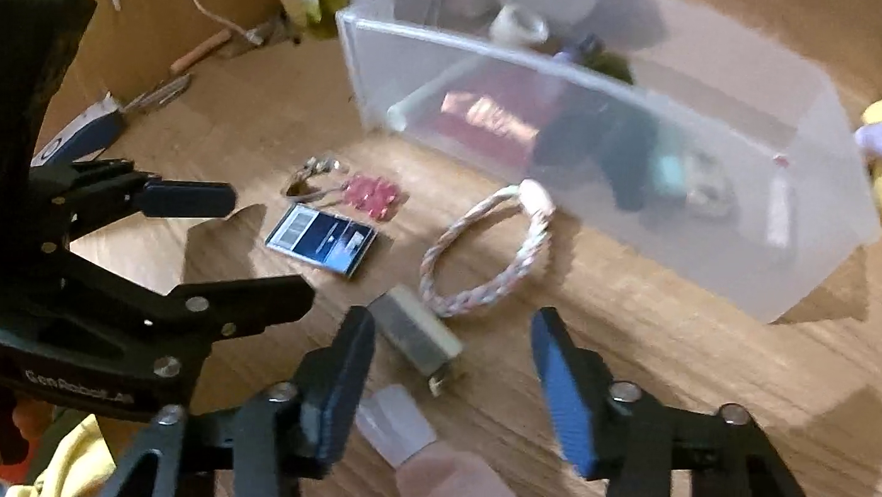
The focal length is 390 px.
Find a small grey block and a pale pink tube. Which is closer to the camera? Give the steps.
Small grey block: pixel (419, 336), depth ≈ 12.1 cm
Pale pink tube: pixel (457, 490), depth ≈ 9.5 cm
Compare the depths: 9.5 < 12.1
Closer to the camera: pale pink tube
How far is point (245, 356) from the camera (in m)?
0.141
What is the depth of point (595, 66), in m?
0.190
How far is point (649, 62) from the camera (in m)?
0.236
